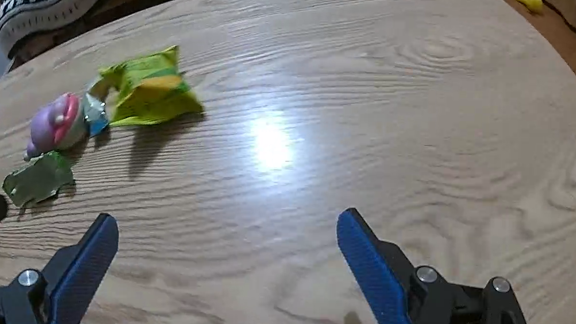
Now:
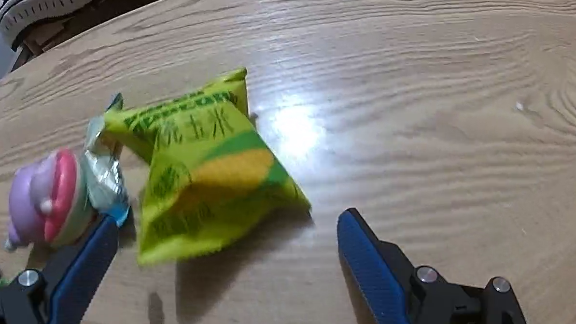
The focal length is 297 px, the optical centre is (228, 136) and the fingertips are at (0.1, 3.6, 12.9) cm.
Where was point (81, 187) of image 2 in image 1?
[81, 112]
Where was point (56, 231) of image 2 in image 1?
[62, 135]
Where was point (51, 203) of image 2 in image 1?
[62, 116]
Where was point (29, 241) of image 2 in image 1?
[41, 151]
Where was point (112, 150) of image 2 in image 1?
[101, 96]
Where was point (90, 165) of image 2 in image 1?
[88, 100]
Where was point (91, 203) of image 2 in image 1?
[87, 120]
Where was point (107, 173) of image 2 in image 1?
[98, 104]
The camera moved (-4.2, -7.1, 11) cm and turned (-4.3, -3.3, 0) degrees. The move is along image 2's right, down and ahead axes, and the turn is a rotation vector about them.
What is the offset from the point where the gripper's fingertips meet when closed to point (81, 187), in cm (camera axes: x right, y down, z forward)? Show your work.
Match in image 1: (81, 112)
Lens distortion: too large to triangulate
Depth ≈ 15.0 cm
Right of the camera ≈ -8.2 cm
Down from the camera ≈ 2.9 cm
From the fingertips = (right, down, depth) - fingertips = (-8.2, 2.9, 15.0) - (0.1, 3.6, 12.9) = (-8.3, -0.7, 2.1) cm
Would closing now pinch that exact spot? no
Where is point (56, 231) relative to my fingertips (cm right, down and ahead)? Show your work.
Match in image 1: (62, 135)
Lens distortion: too large to triangulate
Depth ≈ 13.8 cm
Right of the camera ≈ -9.6 cm
Down from the camera ≈ 5.3 cm
From the fingertips = (right, down, depth) - fingertips = (-9.6, 5.3, 13.8) - (0.1, 3.6, 12.9) = (-9.7, 1.7, 0.9) cm
Would closing now pinch that exact spot? no
